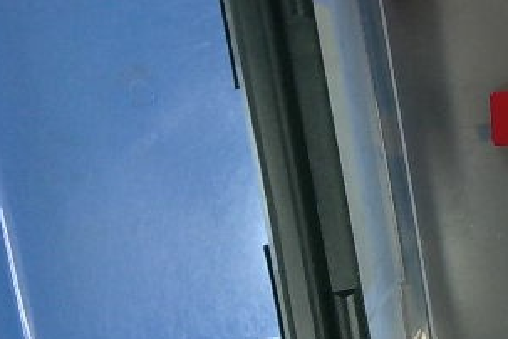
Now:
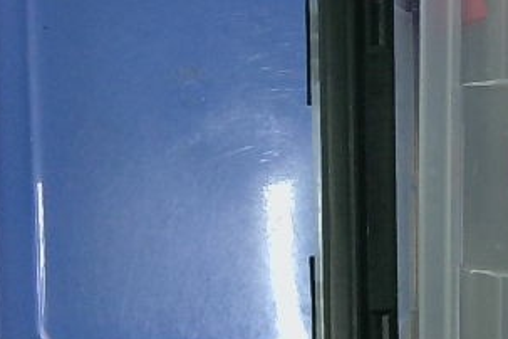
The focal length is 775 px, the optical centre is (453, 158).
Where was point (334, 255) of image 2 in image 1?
[284, 241]
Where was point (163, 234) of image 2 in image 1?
[135, 239]
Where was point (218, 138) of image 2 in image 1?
[174, 135]
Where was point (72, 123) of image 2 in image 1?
[25, 140]
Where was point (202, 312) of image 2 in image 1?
[186, 313]
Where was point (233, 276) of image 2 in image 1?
[212, 272]
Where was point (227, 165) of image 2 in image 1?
[187, 161]
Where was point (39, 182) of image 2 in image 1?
[0, 206]
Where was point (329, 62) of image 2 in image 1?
[247, 42]
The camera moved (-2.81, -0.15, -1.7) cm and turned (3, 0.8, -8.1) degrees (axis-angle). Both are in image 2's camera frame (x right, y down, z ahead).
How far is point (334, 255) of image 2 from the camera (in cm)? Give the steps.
In image 1: (284, 241)
Lens distortion: small
With the camera's turn undone = (284, 241) rotated by (-3, -0.8, 8.1) degrees = (259, 257)
Disparity in x = 259 - 334 = -75 px
Pixels from centre = 259 - 453 = -194 px
Depth = (focal length * move right - pixels from centre * move ahead) / disparity = (775 * (-2.81) - (-194) * (-1.7)) / (-75) = (-2177.75 - 329.8) / (-75) = -2507.55 / (-75) = 33.4 cm
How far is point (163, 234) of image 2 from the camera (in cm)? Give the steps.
In image 1: (135, 239)
Lens distortion: small
With the camera's turn undone = (135, 239) rotated by (-3, -0.8, 8.1) degrees = (109, 234)
Disparity in x = 109 - 163 = -54 px
Pixels from centre = 109 - 453 = -344 px
Depth = (focal length * move right - pixels from centre * move ahead) / disparity = (775 * (-2.81) - (-344) * (-1.7)) / (-54) = (-2177.75 - 584.8) / (-54) = -2762.55 / (-54) = 51.2 cm
